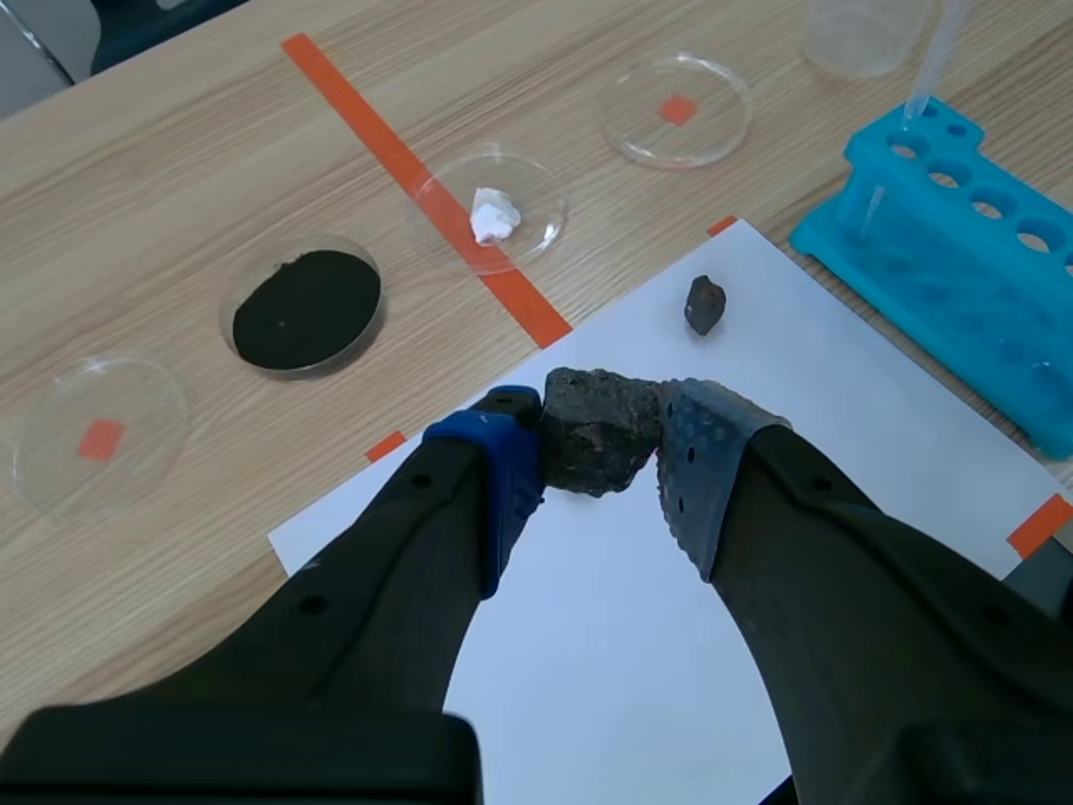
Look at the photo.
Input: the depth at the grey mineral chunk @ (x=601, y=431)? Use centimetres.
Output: 13.8
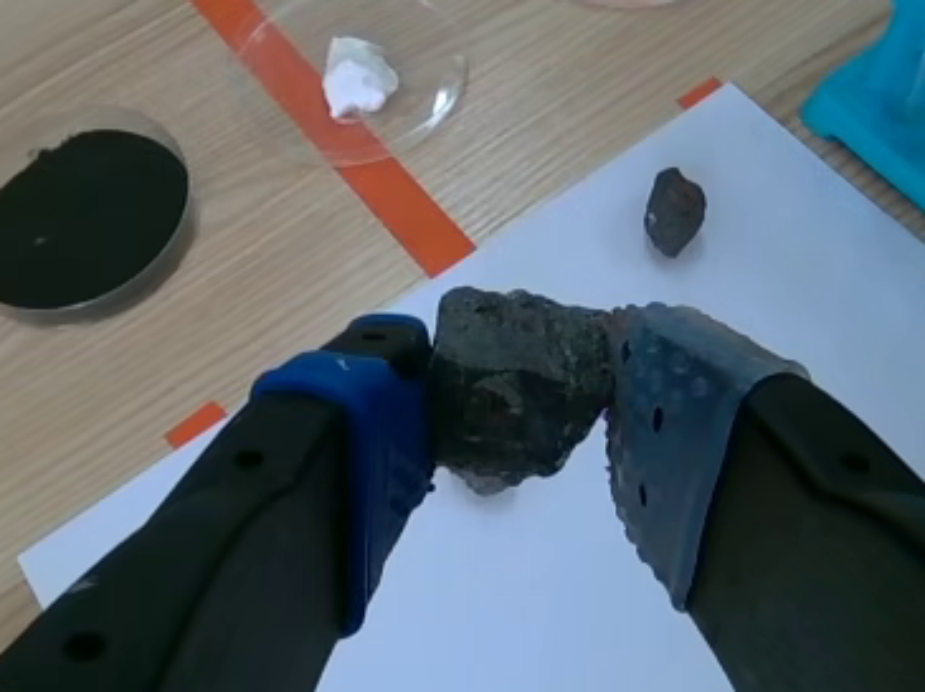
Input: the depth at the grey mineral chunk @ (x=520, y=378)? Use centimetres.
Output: 12.6
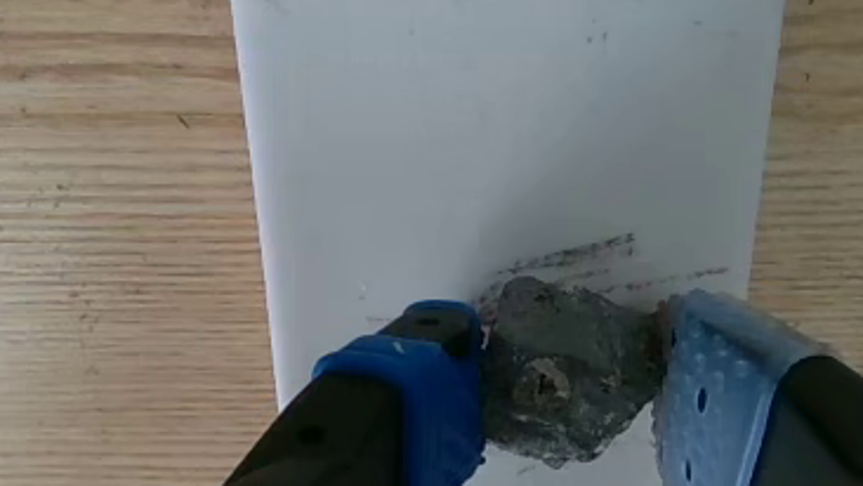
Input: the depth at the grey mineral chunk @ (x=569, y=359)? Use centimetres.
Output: 12.6
